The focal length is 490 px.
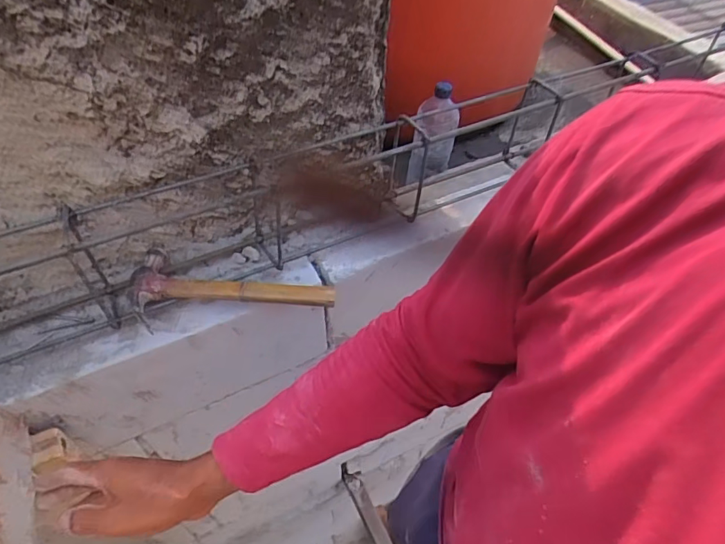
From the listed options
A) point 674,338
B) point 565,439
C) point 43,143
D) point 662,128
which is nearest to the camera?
point 674,338

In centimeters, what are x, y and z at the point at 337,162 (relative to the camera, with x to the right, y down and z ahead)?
(-3.7, -16.6, 73.5)

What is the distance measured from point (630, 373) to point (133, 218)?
60.8 centimetres

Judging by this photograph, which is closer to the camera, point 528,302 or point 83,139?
point 528,302

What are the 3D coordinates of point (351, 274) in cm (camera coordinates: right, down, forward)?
(-1.7, 0.4, 70.9)

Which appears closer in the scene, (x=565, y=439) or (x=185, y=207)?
(x=565, y=439)

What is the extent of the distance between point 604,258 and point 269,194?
0.549 m

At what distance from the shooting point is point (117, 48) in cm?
49.1

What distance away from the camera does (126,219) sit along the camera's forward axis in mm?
637

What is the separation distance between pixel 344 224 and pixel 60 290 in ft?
1.322

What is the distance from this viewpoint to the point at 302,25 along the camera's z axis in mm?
564

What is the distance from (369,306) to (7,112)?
52.7cm

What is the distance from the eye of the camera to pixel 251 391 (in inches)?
32.10

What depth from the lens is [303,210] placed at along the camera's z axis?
29.35 inches

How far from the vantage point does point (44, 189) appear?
560mm

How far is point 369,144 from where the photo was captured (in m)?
0.733

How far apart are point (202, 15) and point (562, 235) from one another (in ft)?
1.451

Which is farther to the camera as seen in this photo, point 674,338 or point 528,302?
point 528,302

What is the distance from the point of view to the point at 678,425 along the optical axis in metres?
0.202

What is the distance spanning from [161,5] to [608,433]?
0.527 meters

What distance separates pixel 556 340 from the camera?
0.862 feet

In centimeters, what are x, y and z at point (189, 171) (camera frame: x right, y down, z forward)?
(-22.3, -12.9, 62.5)

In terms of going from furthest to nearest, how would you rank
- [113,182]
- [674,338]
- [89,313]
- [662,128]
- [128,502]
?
1. [89,313]
2. [113,182]
3. [128,502]
4. [662,128]
5. [674,338]
